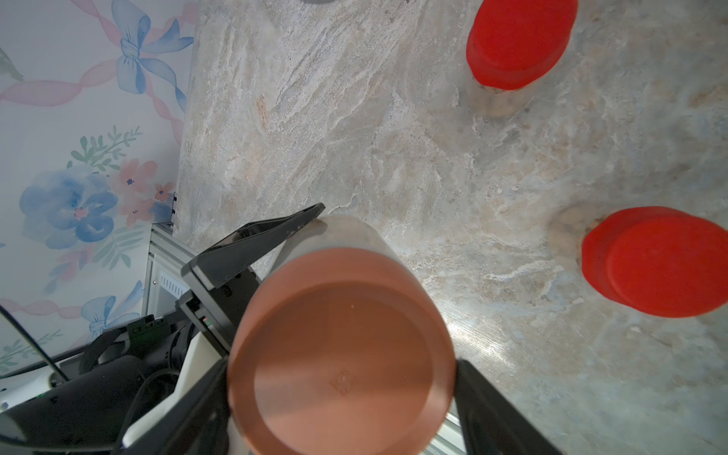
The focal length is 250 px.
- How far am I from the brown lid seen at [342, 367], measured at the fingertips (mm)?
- Right now, the brown lid seen at [342, 367] is 12 mm from the gripper tips.
